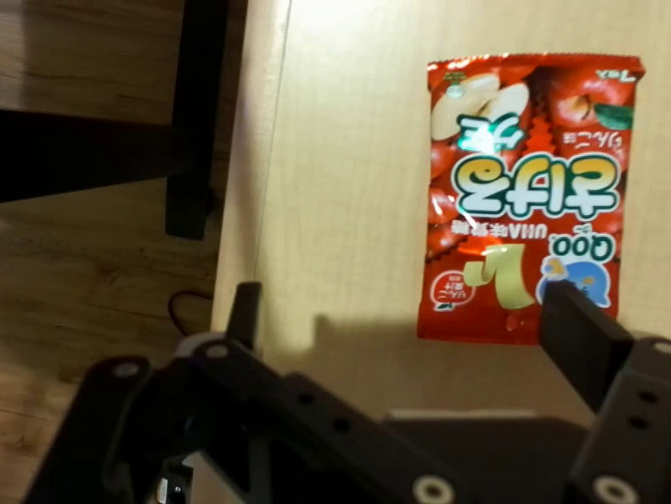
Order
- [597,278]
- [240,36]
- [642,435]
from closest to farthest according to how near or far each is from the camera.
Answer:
[642,435] < [597,278] < [240,36]

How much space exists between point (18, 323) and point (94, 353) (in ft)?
0.621

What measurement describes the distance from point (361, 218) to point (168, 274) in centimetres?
93.4

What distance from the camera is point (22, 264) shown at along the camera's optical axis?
3.707ft

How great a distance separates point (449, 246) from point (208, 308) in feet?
3.149

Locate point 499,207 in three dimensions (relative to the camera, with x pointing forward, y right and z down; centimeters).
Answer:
(25.7, 8.0, -2.2)

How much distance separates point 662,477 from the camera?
0.074m

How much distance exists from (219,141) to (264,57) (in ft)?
2.744

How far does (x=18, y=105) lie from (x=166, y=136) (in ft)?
1.714

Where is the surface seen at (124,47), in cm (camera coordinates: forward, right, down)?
(103.2, -43.3, -41.8)

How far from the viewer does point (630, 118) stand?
24.9 centimetres

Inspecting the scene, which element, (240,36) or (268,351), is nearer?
(268,351)

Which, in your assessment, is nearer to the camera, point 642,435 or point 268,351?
point 642,435

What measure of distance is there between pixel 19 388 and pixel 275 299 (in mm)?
1196

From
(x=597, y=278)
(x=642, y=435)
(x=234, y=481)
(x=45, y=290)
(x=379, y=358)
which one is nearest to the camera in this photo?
(x=642, y=435)

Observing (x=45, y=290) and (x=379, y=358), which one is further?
(x=45, y=290)

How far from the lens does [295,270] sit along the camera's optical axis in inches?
11.35

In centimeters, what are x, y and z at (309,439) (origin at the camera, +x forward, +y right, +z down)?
(8.2, -0.4, 3.0)

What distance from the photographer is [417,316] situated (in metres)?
0.274

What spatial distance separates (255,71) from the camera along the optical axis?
270mm

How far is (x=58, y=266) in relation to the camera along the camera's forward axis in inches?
44.45

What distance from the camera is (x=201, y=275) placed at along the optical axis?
3.707 ft

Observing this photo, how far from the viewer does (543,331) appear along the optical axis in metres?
0.164
